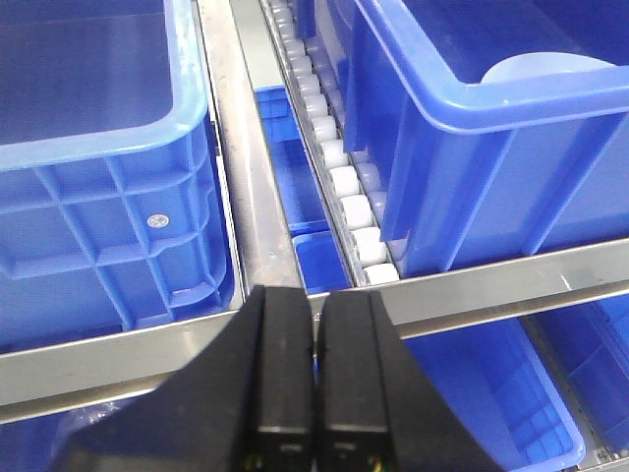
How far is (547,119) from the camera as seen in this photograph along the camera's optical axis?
22.8cm

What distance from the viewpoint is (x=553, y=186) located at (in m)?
0.29

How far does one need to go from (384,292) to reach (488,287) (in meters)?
0.07

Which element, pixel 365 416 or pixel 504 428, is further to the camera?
pixel 504 428

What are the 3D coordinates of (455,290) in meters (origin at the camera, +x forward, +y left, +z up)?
(0.339, -0.107, -0.053)

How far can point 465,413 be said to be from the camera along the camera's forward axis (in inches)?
31.68

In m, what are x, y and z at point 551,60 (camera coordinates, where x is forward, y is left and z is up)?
(0.480, -0.246, 0.152)

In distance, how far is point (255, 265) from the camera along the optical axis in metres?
0.34

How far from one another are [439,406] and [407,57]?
200 mm

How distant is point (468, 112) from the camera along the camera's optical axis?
0.22 metres

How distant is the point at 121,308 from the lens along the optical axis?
29.3 cm

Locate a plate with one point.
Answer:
(545, 69)

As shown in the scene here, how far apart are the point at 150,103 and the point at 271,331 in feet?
1.46

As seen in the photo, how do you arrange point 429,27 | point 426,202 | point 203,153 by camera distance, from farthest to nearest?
point 429,27 → point 426,202 → point 203,153

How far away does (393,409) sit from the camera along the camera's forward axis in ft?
0.26

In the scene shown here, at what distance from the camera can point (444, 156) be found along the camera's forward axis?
253 millimetres

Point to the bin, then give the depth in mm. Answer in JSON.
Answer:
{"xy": [472, 147], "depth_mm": 247}

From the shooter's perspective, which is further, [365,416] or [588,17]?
[588,17]

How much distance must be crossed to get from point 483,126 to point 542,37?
0.41 m

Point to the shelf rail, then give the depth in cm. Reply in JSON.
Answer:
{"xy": [119, 355], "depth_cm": 31.1}
